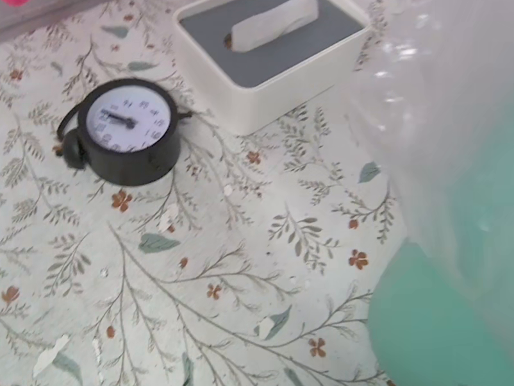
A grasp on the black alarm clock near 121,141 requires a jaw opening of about 9.9 cm.
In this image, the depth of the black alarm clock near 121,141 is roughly 36.0 cm.
